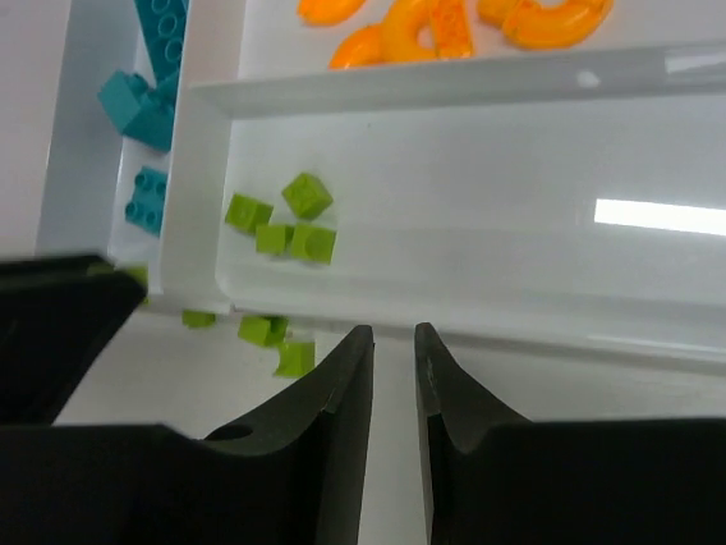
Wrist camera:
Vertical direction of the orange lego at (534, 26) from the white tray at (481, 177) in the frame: up
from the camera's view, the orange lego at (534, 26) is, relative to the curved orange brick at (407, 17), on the right.
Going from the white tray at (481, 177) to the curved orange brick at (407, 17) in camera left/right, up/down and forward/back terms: 3.2 cm to the left, 7.2 cm up and 0.6 cm forward.
